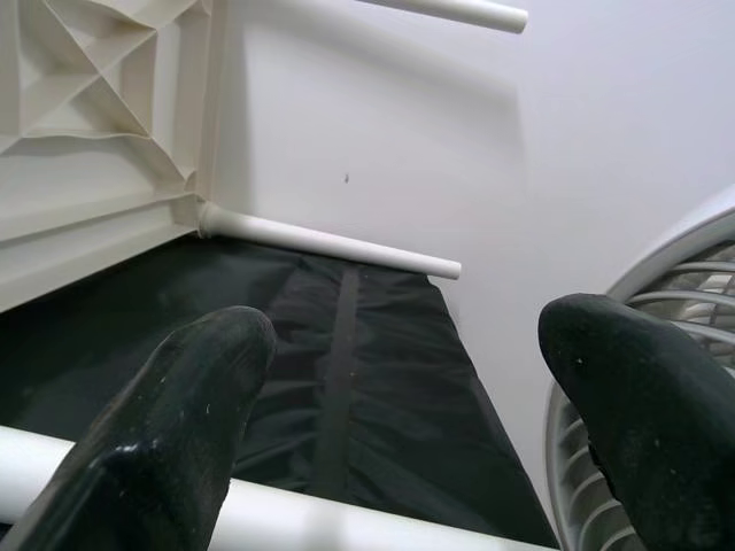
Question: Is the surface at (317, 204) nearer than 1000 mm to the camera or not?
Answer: Yes.

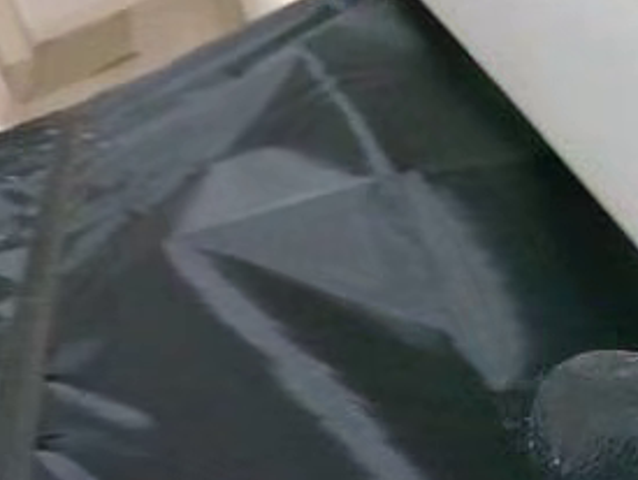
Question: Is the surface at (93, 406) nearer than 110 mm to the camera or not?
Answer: No.

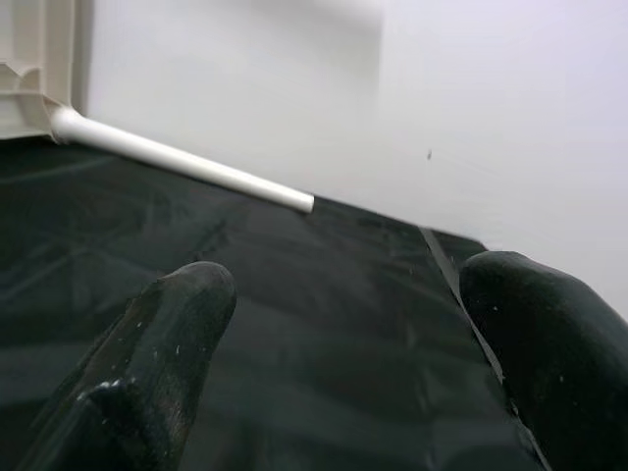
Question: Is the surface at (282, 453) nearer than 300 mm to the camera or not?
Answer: Yes.

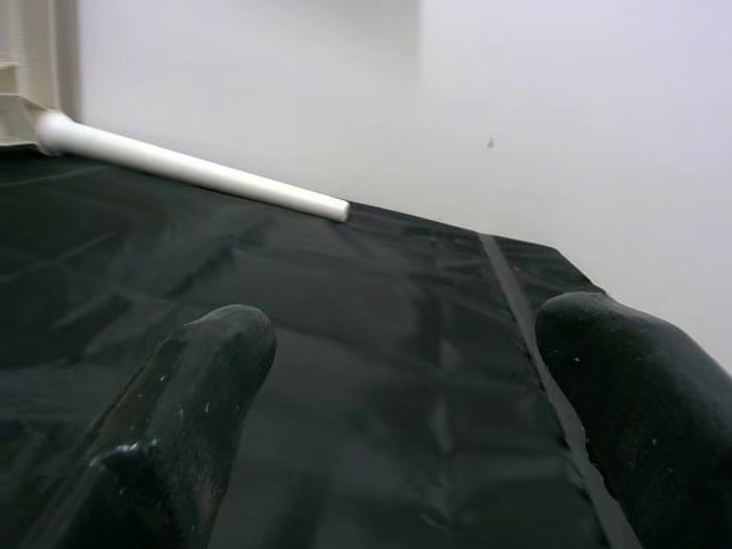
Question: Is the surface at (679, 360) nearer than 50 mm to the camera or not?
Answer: No.

